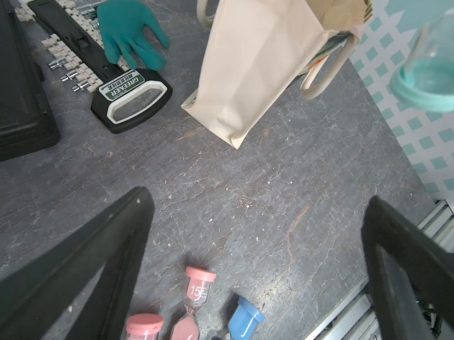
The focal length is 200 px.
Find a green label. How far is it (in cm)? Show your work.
Pixel: (129, 80)
Endpoints: (103, 95), (140, 75)
Size in the image = sqrt((140 - 103)^2 + (95 - 75)^2) = 42 px
True size: about 6.7 cm
Depth = focal length * true size / size in the image = 200 * 6.7 / 42 = 31.9 cm
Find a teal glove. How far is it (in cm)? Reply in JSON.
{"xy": [123, 14], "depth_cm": 37.4}
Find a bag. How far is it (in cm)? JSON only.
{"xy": [280, 15], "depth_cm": 20.4}
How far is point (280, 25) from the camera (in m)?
0.21
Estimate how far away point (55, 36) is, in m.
0.35
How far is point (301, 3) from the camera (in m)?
0.18
